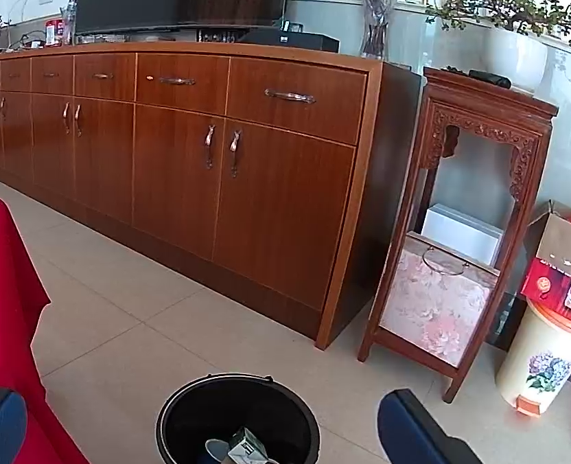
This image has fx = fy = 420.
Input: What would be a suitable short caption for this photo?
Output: Tiled room with wooden furniture
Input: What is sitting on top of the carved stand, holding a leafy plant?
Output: A white pot
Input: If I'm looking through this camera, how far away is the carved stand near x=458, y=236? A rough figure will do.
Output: It's roughly 111 cm from the lens.
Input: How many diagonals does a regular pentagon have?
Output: Five
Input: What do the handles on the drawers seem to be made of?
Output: They seem to be made of shiny metal.
